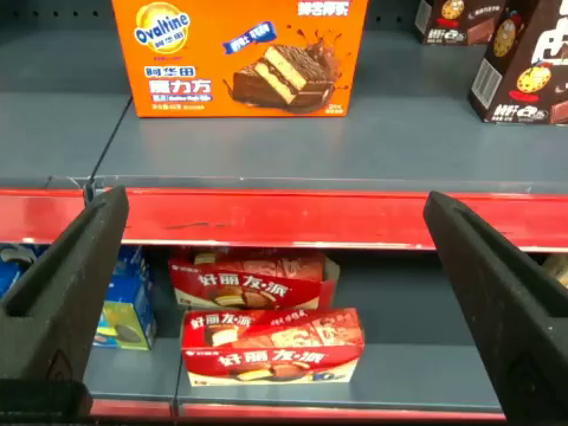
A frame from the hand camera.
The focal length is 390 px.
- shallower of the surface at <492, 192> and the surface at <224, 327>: the surface at <492, 192>
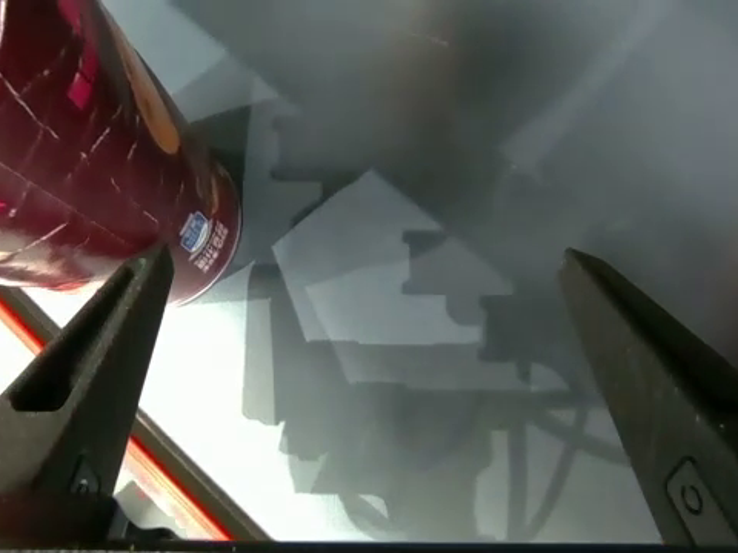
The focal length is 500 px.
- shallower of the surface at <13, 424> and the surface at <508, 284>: the surface at <13, 424>
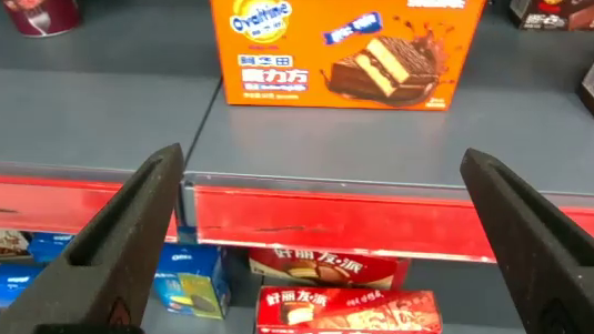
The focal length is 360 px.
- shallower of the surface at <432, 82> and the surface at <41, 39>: the surface at <432, 82>
